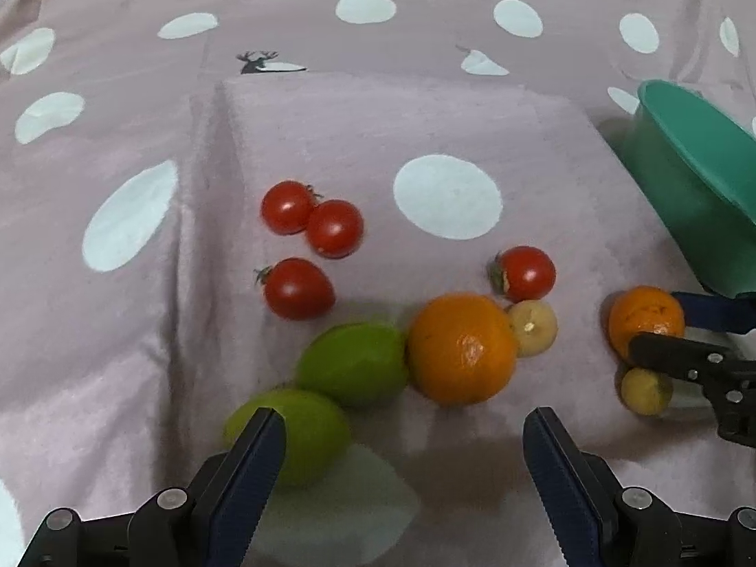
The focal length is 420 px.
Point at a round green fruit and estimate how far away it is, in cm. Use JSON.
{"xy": [355, 365], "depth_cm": 15.3}
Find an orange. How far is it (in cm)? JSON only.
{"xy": [462, 346], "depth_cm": 15.3}
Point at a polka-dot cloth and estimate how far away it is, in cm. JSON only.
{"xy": [65, 321], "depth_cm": 15.4}
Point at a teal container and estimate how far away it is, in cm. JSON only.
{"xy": [729, 206], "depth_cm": 19.2}
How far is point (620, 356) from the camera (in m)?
0.205
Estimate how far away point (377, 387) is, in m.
0.156
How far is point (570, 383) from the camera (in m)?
0.195
